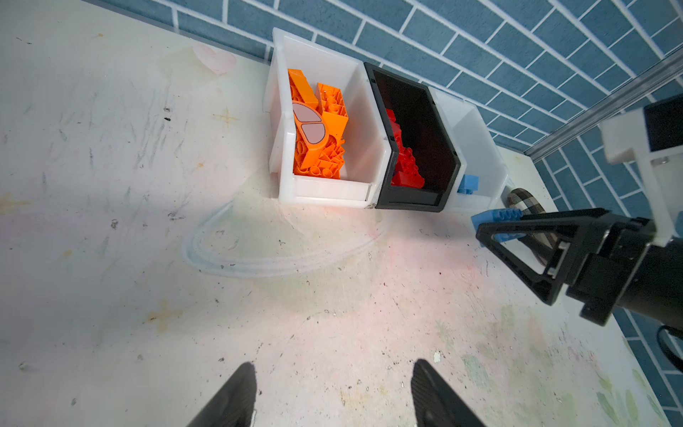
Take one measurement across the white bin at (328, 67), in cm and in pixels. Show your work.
Real size ≈ 18.7 cm
Opposite edges: (322, 204), (331, 50)
Apparent size = √((331 − 322)² + (204 − 50)²) = 154 px
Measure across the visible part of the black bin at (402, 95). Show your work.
Real size ≈ 18.6 cm
Opposite edges: (409, 80), (420, 210)
Apparent size = √((420 − 409)² + (210 − 80)²) = 130 px
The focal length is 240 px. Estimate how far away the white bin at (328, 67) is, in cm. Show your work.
Distance = focal length × real size / apparent size = 240 × 18.7 / 154 = 29.1 cm
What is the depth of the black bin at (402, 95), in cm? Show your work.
Distance = focal length × real size / apparent size = 240 × 18.6 / 130 = 34.3 cm
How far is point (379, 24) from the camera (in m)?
0.366
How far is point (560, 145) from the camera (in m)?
0.650
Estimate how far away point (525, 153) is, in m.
0.704
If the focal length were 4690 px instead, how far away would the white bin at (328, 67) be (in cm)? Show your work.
Distance = focal length × real size / apparent size = 4690 × 18.7 / 154 = 569.5 cm
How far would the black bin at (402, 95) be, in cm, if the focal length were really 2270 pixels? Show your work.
Distance = focal length × real size / apparent size = 2270 × 18.6 / 130 = 324.8 cm
